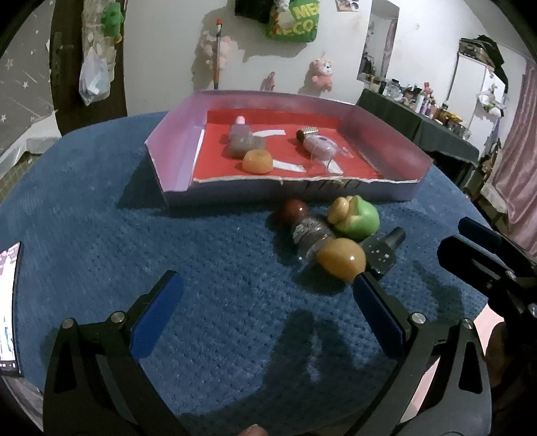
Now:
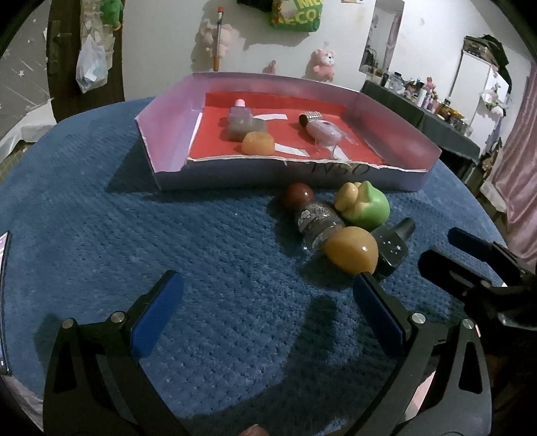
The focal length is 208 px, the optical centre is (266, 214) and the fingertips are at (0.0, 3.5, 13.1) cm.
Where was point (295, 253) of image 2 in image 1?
[291, 262]
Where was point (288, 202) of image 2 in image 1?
[284, 217]
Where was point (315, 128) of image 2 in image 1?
[312, 144]
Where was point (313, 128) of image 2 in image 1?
[309, 144]
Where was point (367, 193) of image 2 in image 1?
[356, 207]
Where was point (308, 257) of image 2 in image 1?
[303, 266]
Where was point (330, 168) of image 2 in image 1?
[323, 185]
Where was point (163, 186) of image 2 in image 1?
[171, 203]
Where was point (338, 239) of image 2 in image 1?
[329, 250]
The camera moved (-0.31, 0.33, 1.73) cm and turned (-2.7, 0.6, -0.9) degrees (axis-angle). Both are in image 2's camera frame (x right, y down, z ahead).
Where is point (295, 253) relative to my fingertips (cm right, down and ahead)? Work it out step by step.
In image 1: (291, 262)
Lens distortion: small
With the camera's turn undone = (291, 262) rotated by (2.7, -0.6, 0.9) degrees = (288, 252)
Disparity in x = 288 - 295 = -7 px, too small to triangulate
Depth by eye ≈ 14.1 cm
Right of the camera = (x - centre x) × depth / focal length = (295 - 266) × 14.1 / 208 = 2.0 cm
Down from the camera = (y - centre y) × depth / focal length = (253 - 214) × 14.1 / 208 = 2.6 cm
Offset = (right, down, depth) - fingertips = (2.0, 2.6, 14.1) - (0.0, 3.5, 13.1) = (2.0, -0.9, 1.0) cm
Between the fingers? maybe
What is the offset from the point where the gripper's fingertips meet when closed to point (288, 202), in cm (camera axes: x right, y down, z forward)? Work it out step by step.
In image 1: (284, 217)
Lens distortion: small
With the camera's turn undone = (284, 217) rotated by (2.7, -0.6, 0.9) degrees = (282, 207)
Disparity in x = 282 - 288 = -6 px, too small to triangulate
Depth by eye ≈ 15.6 cm
Right of the camera = (x - centre x) × depth / focal length = (288 - 266) × 15.6 / 208 = 1.6 cm
Down from the camera = (y - centre y) × depth / focal length = (202 - 214) × 15.6 / 208 = -0.9 cm
Offset = (right, down, depth) - fingertips = (1.6, -0.9, 15.6) - (0.0, 3.5, 13.1) = (1.6, -4.4, 2.5) cm
Between the fingers? no
